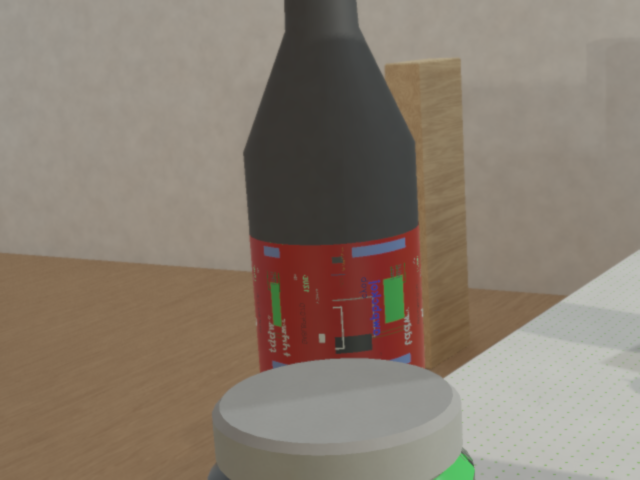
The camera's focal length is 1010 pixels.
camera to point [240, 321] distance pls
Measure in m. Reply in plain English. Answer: Roughly 3.509 m.
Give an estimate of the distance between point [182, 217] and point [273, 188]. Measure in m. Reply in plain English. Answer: Estimated: 3.985 m.
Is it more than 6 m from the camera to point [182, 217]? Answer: nope
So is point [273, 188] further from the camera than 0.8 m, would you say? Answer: nope
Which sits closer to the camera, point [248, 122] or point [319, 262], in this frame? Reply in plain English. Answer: Looks like point [319, 262].
